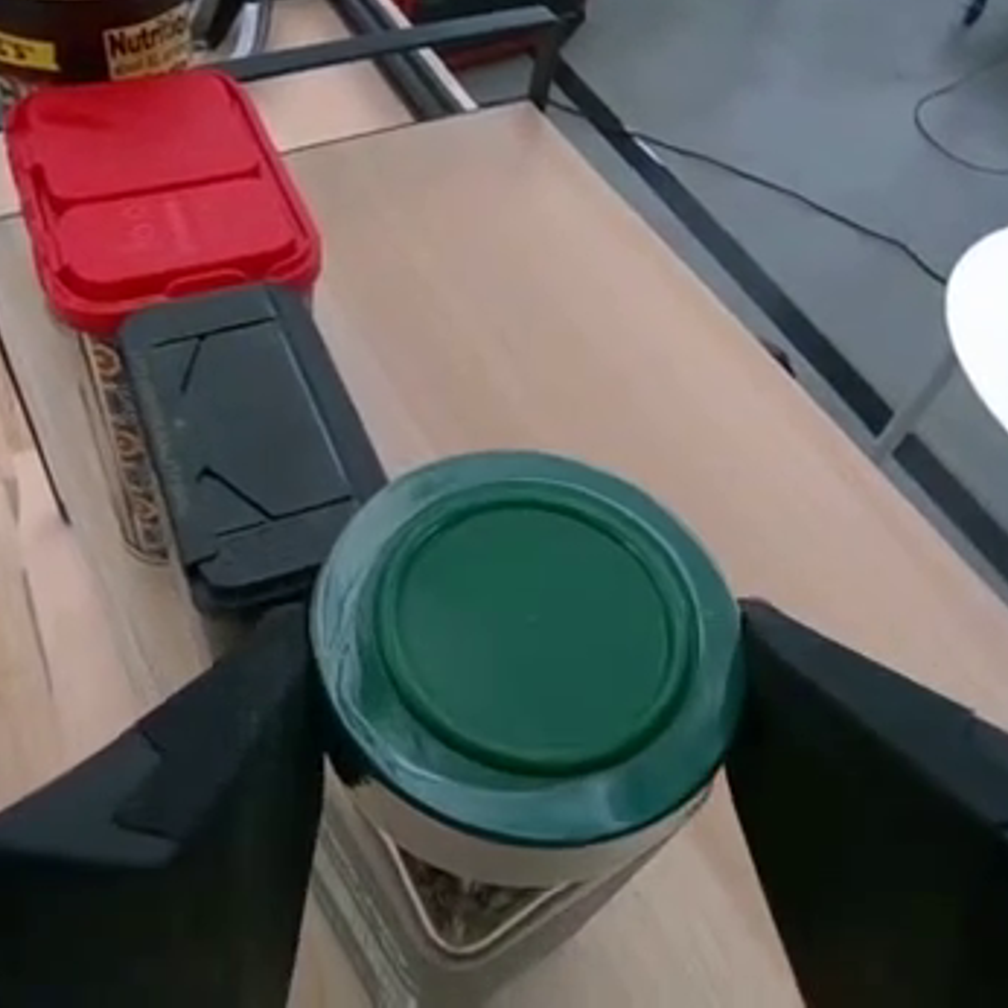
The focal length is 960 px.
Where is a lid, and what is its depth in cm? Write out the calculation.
Location: (525, 610)
Opposite edges: (336, 553), (724, 747)
Span in pixels = √((724 - 336)² + (747 - 553)²) = 434 px
Real span ≈ 4.2 cm
Depth = focal length × real span / span in pixels = 960 × 4.2 / 434 = 9.3 cm
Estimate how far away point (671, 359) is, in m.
0.27
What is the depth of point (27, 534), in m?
0.39
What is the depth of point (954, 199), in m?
2.04
